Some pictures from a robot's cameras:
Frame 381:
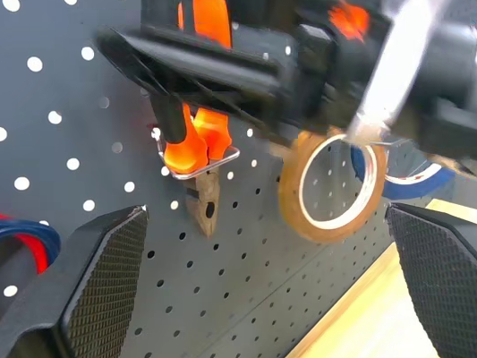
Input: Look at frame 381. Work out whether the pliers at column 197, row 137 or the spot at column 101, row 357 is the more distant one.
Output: The pliers at column 197, row 137 is deeper.
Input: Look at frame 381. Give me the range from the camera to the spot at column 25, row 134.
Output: The depth is 159 mm.
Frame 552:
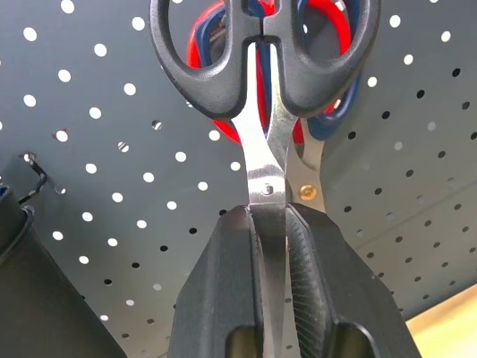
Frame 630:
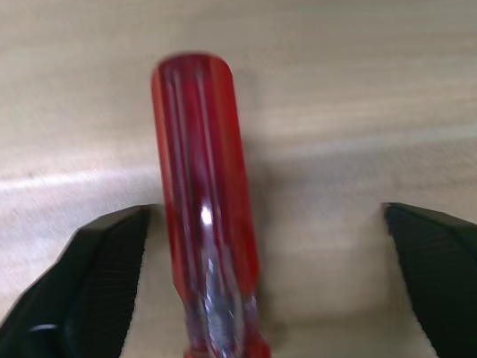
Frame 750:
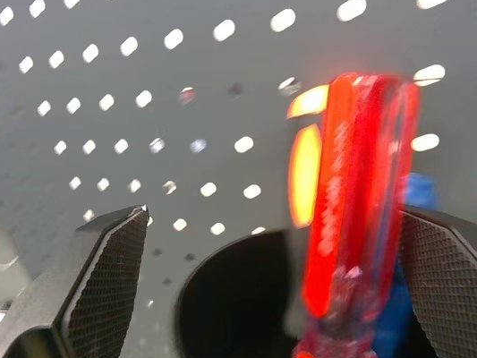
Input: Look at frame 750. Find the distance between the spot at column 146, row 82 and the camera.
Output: The spot at column 146, row 82 sits about 155 mm away.
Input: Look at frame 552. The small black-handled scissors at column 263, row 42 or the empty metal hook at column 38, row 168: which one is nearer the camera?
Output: The nearer one is the small black-handled scissors.
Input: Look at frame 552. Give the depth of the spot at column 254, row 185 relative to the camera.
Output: Approximately 103 mm.
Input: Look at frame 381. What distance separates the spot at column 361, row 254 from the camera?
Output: That's 433 mm.
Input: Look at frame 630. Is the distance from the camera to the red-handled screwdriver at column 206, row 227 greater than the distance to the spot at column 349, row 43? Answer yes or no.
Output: no
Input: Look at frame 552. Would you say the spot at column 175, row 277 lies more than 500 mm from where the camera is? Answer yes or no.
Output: no
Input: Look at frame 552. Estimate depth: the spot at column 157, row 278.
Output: Around 251 mm.
